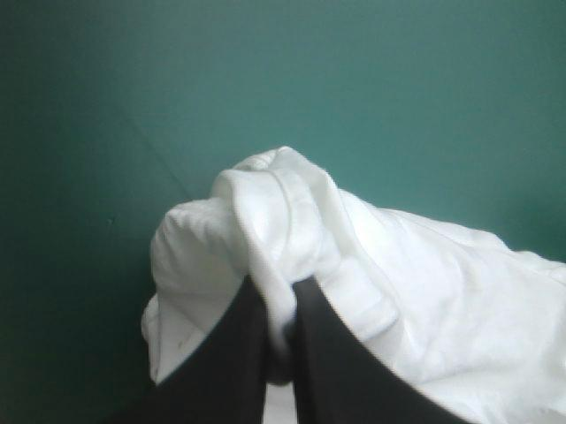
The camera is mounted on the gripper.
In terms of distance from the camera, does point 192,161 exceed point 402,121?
no
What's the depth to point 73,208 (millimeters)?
Point 73,208 sits about 199 millimetres away.
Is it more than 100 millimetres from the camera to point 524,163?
yes
